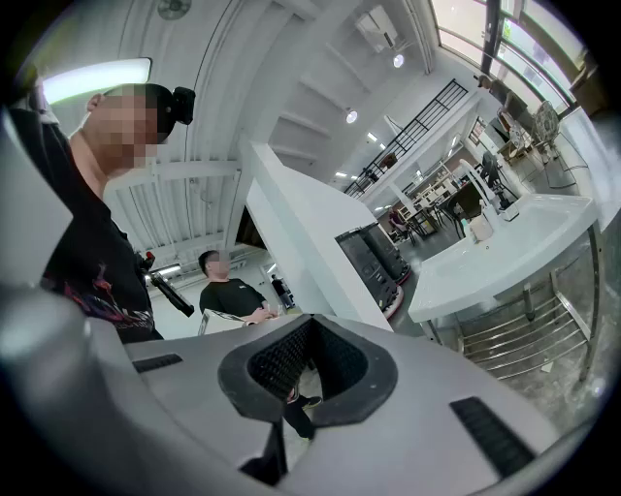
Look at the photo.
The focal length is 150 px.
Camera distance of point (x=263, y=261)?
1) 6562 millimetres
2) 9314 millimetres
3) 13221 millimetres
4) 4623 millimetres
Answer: 4
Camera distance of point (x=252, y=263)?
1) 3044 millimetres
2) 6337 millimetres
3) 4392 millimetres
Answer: 3
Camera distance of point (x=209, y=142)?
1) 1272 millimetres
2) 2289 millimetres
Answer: 1
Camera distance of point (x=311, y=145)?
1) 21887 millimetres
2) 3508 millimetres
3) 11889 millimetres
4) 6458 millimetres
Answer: 4
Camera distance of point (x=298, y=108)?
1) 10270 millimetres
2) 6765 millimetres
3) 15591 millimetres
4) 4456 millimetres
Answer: 4
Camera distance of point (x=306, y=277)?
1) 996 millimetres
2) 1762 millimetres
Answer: 2
